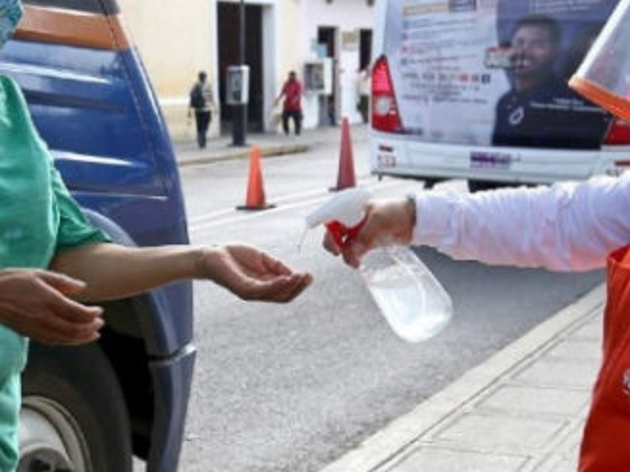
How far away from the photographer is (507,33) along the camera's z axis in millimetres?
10623

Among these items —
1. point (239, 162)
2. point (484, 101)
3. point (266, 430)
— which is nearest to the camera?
point (266, 430)

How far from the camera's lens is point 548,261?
2.35 m

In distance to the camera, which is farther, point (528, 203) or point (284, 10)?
point (284, 10)

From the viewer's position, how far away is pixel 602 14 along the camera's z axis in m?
10.3

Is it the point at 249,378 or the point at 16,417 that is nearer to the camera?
the point at 16,417

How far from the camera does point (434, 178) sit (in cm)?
1153

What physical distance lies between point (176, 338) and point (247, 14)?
29.9 meters

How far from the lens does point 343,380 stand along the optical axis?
6529 millimetres

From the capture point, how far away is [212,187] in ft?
58.1

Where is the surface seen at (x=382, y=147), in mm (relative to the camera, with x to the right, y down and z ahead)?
(624, -832, 11460)

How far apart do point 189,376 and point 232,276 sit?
4.18ft

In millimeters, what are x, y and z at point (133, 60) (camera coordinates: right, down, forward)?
(-510, -494, 3367)

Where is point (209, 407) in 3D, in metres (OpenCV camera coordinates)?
(-0.53, 0.86, 5.95)

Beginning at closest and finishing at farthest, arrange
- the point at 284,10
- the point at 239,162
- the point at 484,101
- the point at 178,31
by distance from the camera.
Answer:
the point at 484,101, the point at 239,162, the point at 178,31, the point at 284,10

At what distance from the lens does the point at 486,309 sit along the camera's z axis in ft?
27.9

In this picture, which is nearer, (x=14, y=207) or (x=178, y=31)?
(x=14, y=207)

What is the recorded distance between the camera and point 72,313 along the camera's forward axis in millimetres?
1736

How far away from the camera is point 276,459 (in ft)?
17.1

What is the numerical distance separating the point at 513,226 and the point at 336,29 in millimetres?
34597

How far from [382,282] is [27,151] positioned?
3.89ft

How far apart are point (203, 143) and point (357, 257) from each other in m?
23.9

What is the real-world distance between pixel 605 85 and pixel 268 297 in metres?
0.70
